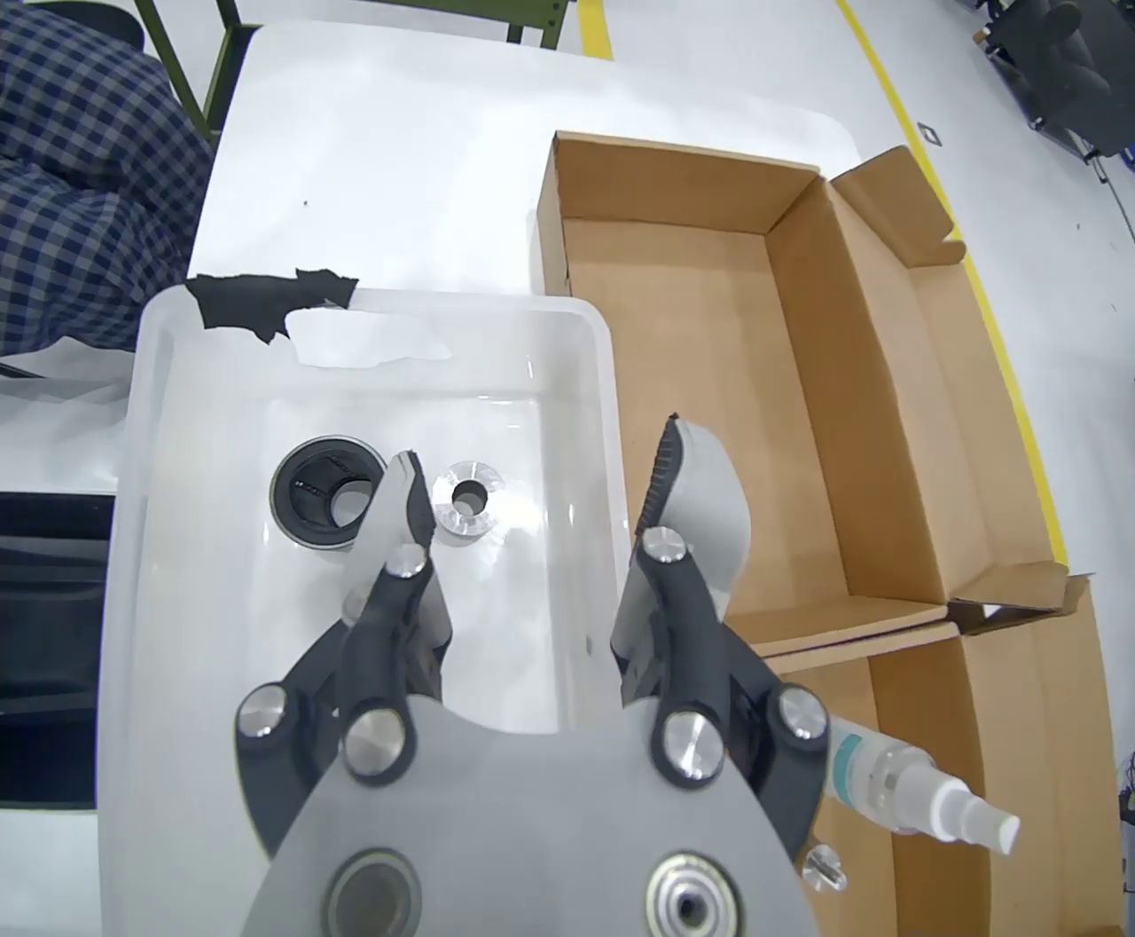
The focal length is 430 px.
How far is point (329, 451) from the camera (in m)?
0.19
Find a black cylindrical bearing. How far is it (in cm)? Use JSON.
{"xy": [321, 503], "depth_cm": 22.7}
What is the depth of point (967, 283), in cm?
41.2
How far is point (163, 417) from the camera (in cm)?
16.7
